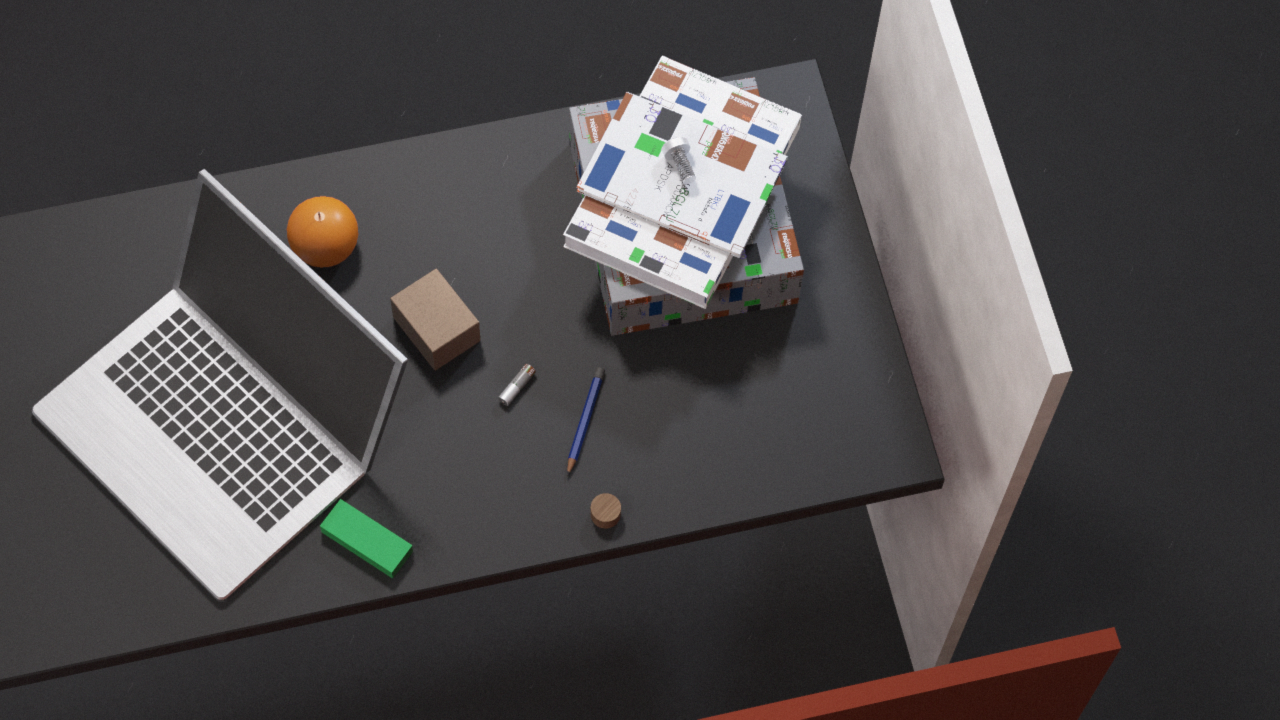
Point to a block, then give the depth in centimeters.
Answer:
(366,538), 274.8 centimeters

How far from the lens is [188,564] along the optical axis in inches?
107.85

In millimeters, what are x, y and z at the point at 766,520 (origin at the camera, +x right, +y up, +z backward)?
(136, -173, -2797)

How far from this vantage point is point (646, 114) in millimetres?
2848

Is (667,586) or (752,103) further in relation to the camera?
(667,586)

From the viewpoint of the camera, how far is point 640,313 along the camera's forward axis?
9.300 feet

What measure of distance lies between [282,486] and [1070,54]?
67.49 inches

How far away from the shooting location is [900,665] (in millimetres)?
3582

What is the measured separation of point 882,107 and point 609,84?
94.8 cm

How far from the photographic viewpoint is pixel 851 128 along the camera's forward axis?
3.93 m

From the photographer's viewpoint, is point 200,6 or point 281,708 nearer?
point 281,708

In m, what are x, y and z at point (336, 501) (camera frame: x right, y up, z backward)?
(-0.325, -0.151, -2.779)

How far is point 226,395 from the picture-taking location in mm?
2819

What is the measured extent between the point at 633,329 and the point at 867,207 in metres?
0.52

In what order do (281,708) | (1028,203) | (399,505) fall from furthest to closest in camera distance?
(1028,203) → (281,708) → (399,505)

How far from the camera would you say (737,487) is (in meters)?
2.80

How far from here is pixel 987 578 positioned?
3.64 meters

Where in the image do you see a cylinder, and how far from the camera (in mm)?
[605,510], 2766 mm

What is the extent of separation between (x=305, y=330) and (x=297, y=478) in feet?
0.54
